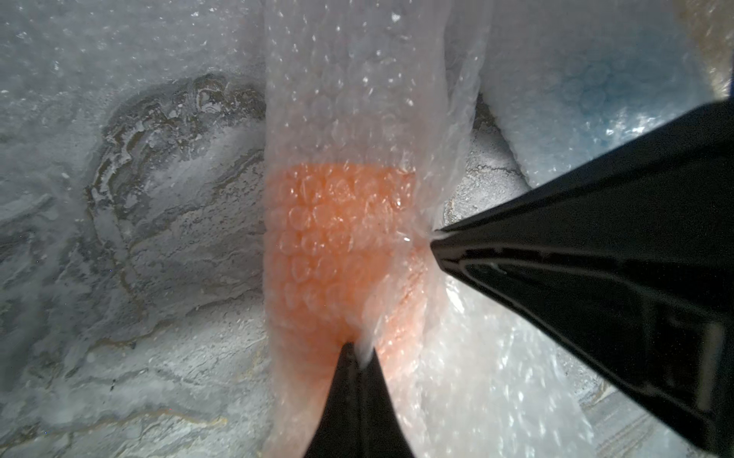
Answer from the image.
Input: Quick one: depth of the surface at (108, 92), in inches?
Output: 6.2 in
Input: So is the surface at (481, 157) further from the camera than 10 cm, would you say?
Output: yes
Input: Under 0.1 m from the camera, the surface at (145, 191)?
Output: no
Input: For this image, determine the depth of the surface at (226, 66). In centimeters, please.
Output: 17.1 cm
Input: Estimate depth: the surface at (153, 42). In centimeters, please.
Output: 16.3 cm
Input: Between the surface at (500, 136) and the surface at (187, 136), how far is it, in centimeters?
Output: 22.7 cm
